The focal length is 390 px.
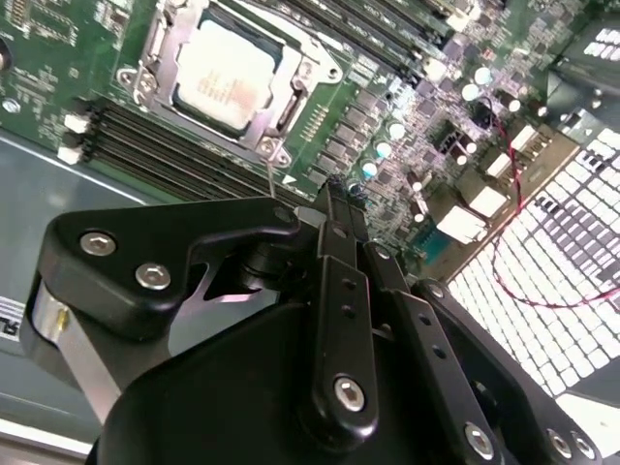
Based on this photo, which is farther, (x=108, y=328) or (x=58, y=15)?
(x=58, y=15)

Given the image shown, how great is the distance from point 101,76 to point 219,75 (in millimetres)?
66

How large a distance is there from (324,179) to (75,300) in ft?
0.554

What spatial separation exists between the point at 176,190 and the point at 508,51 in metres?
0.198

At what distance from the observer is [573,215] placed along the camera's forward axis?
170 millimetres

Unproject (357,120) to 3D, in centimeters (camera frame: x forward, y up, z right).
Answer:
(20.6, 5.9, 2.7)

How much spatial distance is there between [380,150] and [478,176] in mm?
56

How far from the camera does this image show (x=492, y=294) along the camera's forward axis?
0.636 feet

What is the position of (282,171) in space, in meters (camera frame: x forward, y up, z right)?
(0.230, 0.035, -0.016)

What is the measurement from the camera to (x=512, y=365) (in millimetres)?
95

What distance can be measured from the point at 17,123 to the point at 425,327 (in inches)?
9.69

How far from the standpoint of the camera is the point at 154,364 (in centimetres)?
6.8

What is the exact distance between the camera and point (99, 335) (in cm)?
6.8

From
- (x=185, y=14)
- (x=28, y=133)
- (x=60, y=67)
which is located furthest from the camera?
(x=28, y=133)

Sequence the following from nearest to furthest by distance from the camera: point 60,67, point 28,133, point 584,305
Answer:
point 584,305
point 60,67
point 28,133

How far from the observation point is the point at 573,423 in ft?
0.277

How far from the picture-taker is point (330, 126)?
21.4 centimetres

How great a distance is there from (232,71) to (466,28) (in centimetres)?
11.3

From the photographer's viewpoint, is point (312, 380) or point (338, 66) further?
point (338, 66)

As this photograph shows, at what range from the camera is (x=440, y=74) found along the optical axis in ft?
0.597

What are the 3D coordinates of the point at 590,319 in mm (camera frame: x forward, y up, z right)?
(143, -33, 106)

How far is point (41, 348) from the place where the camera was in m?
0.079

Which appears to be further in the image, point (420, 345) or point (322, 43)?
point (322, 43)
